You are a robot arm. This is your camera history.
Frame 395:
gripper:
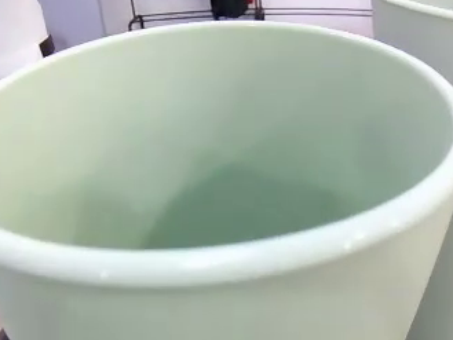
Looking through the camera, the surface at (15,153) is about 9 centimetres away.
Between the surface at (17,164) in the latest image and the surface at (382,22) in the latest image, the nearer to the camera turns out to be the surface at (17,164) in the latest image.
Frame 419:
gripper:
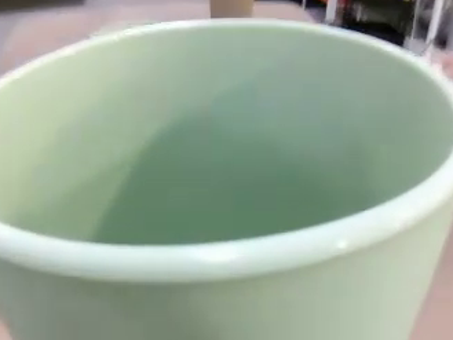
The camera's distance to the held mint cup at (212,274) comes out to 5 centimetres.
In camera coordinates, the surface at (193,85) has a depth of 11 centimetres.
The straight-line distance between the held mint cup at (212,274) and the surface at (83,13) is 103 centimetres.
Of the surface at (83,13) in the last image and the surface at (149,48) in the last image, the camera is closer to the surface at (149,48) in the last image.
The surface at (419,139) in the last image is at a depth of 8 centimetres.
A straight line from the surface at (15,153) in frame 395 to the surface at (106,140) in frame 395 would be 2 centimetres long.
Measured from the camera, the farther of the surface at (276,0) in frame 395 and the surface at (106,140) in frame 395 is the surface at (276,0) in frame 395.
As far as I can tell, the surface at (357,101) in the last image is 10 centimetres from the camera.
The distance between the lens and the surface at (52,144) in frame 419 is 10 centimetres.
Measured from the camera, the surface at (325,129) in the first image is 10 centimetres away.
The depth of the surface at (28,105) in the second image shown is 9 centimetres.
